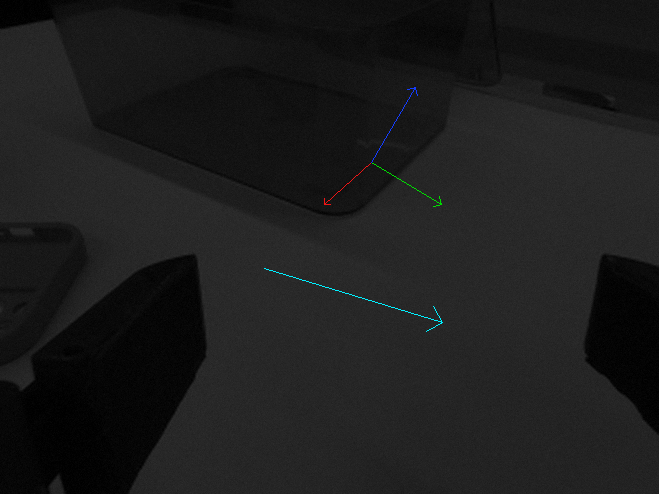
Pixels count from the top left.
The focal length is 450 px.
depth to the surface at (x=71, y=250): 20.9 cm
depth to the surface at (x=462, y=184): 28.0 cm
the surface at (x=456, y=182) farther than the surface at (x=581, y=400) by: 11.9 cm
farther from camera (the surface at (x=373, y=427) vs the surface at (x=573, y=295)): The surface at (x=573, y=295)
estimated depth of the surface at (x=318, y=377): 17.0 cm
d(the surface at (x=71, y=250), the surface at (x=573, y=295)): 23.3 cm
